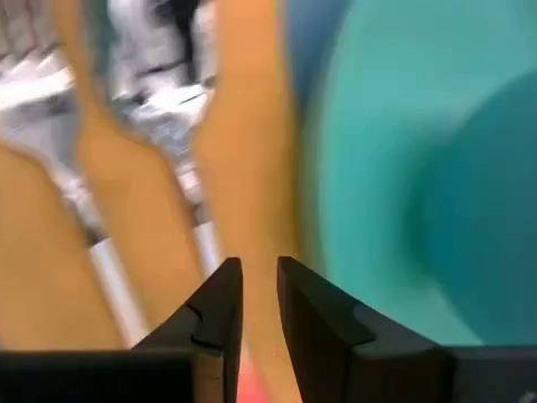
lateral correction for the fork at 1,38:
Left.
